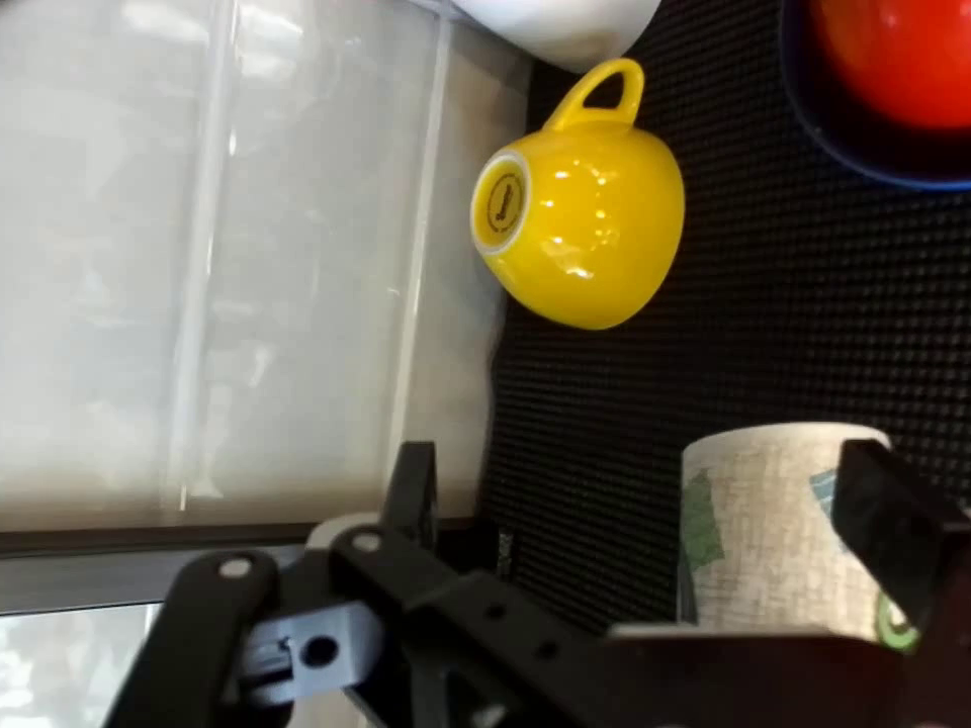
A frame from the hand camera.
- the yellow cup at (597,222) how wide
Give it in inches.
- ~3.5 inches
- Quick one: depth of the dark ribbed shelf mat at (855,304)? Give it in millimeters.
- ~241 millimeters
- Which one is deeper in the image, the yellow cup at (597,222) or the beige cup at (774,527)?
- The yellow cup
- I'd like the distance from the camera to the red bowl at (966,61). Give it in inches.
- ~7.2 inches
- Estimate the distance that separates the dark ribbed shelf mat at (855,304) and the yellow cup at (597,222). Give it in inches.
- ~4.0 inches
